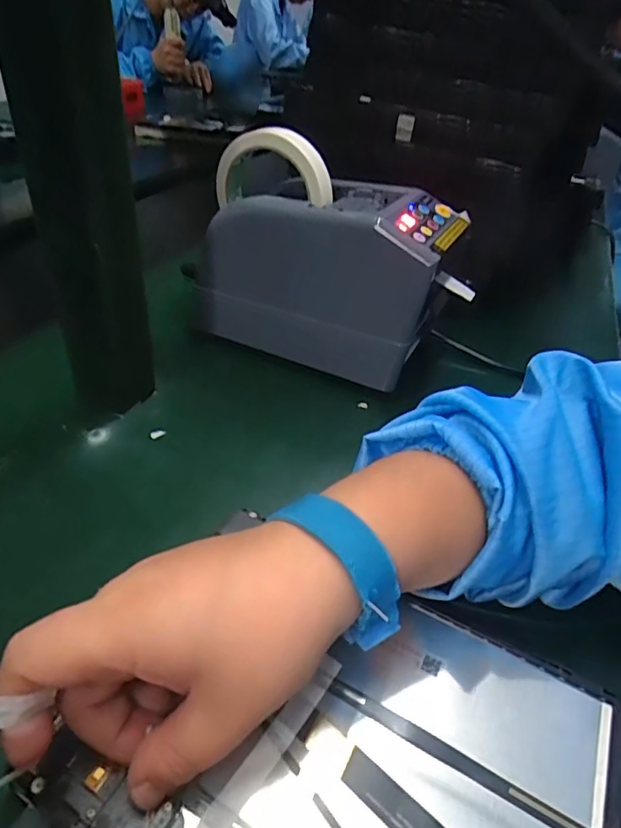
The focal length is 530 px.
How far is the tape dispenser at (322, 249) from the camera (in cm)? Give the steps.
Edges: (218, 208), (474, 296)
Real size ≈ 22.0 cm
Size in the image = √((474 - 218)² + (296 - 208)²) = 271 px
Distance = focal length × real size / size in the image = 530 × 22.0 / 271 = 43.0 cm
